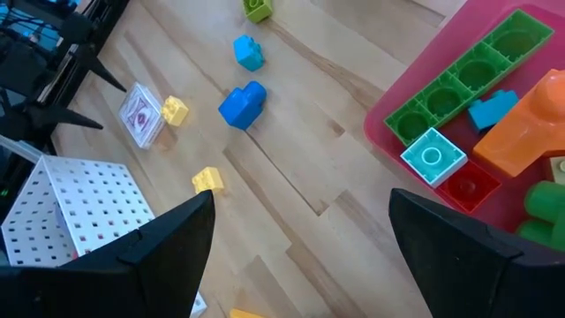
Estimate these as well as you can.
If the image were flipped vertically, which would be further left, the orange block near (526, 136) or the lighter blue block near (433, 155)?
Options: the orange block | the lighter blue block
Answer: the lighter blue block
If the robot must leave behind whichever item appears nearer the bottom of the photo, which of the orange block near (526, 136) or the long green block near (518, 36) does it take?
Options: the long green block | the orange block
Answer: the long green block
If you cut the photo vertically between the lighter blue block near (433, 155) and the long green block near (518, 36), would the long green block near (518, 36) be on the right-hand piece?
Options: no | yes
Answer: yes
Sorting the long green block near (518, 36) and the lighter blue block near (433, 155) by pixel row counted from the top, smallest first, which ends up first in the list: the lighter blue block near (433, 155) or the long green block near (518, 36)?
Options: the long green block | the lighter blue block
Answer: the long green block
